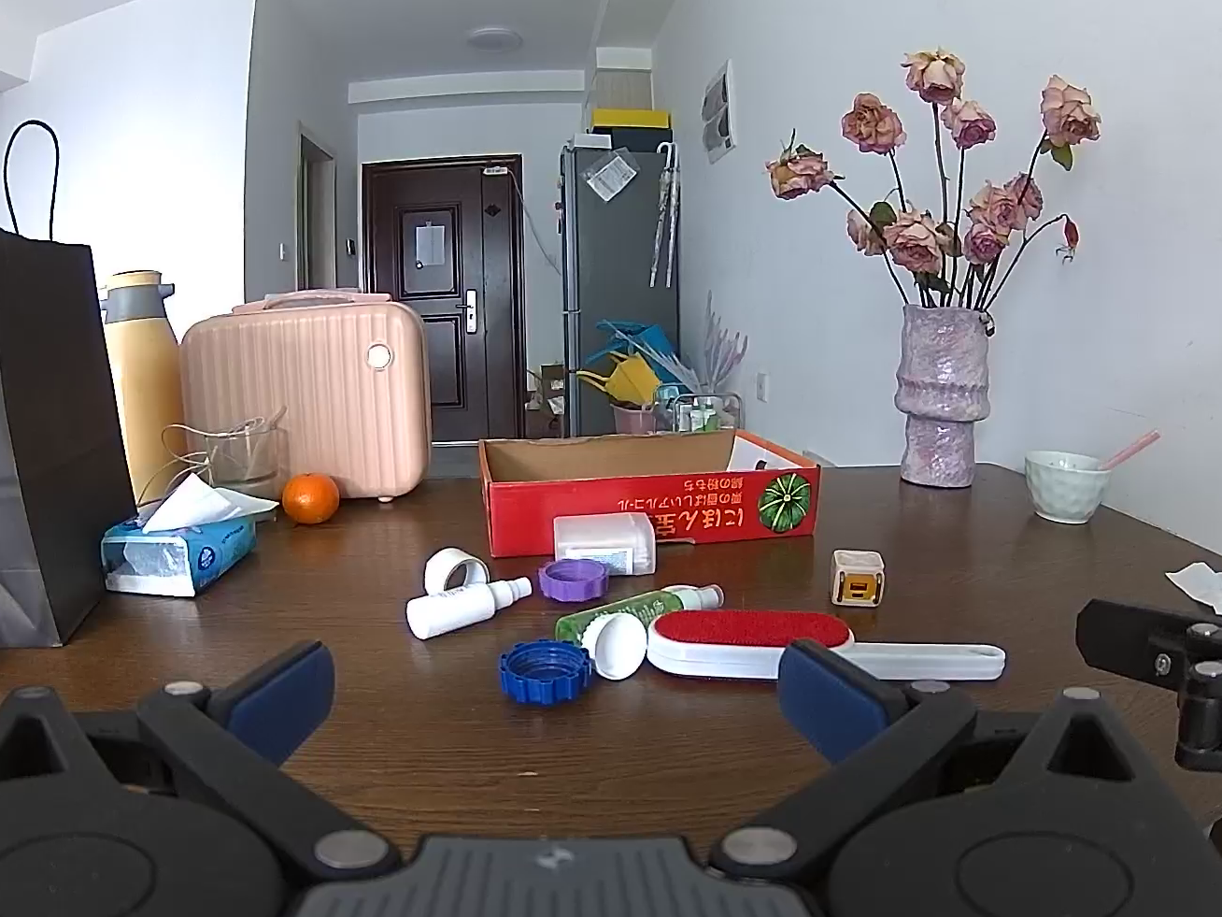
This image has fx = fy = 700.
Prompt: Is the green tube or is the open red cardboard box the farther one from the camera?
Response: The open red cardboard box

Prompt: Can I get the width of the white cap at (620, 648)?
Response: 38 millimetres

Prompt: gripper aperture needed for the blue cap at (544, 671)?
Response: 53 millimetres

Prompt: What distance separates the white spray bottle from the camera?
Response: 481 millimetres

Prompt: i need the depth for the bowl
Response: 637 millimetres

